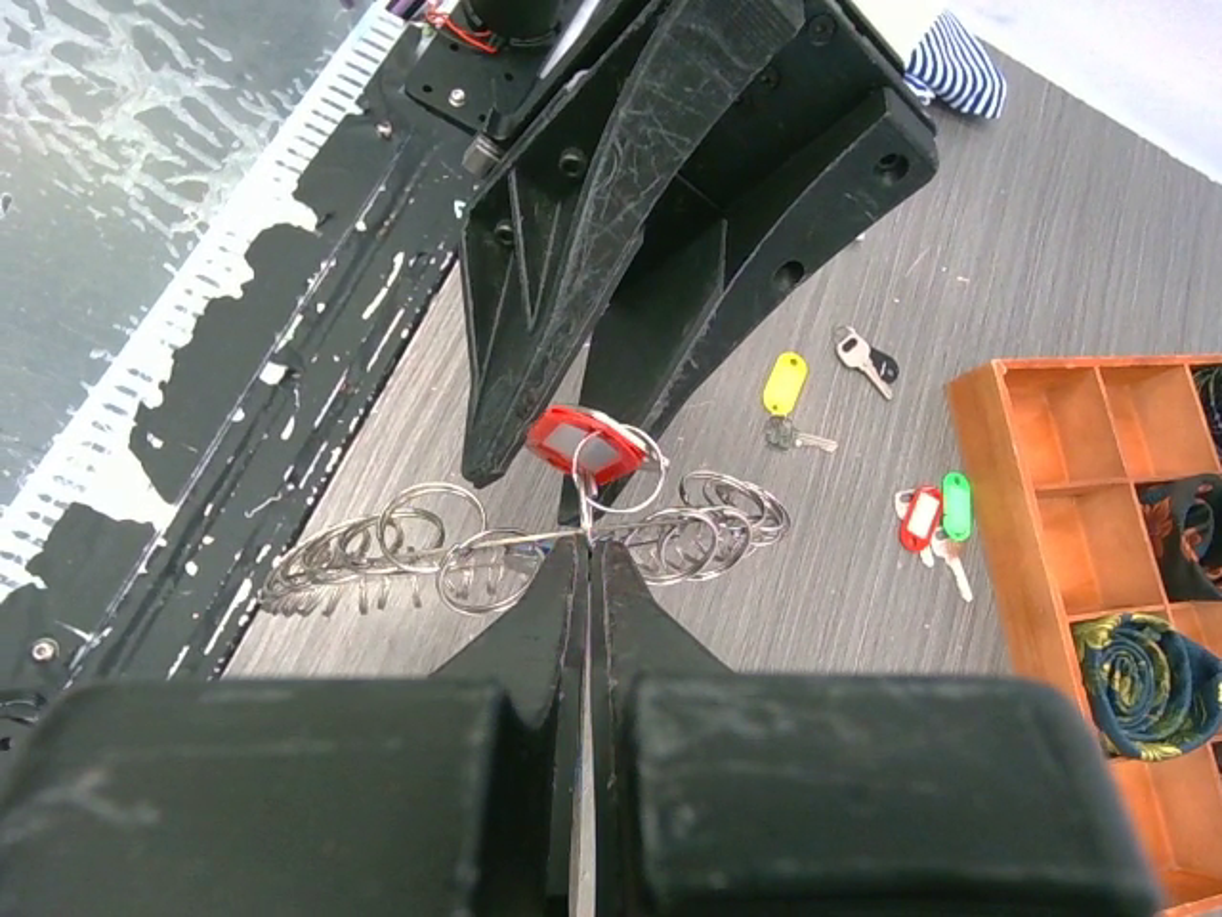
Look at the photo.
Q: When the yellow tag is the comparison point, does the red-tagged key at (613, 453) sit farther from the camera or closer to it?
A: Closer.
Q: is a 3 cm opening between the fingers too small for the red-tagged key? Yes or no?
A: No.
